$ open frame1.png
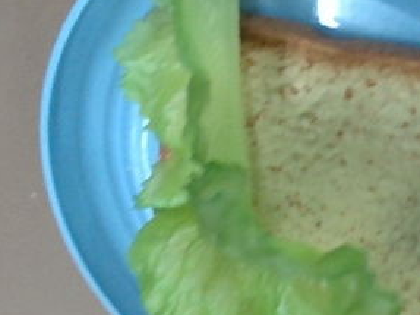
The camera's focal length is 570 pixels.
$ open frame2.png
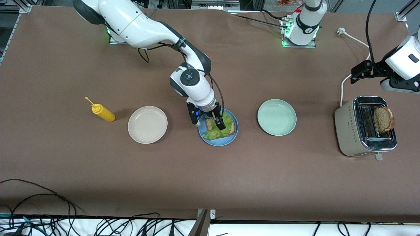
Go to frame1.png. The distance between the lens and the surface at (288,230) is 19.3 centimetres.
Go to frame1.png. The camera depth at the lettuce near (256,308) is 16.5 centimetres.
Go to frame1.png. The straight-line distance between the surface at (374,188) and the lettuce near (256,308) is 5.2 centimetres.
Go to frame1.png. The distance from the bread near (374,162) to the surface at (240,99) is 4.6 centimetres.
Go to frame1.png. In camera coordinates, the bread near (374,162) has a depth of 17.3 centimetres.
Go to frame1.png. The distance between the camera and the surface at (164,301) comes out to 16.9 centimetres.
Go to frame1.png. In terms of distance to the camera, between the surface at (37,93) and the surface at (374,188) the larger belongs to the surface at (37,93).
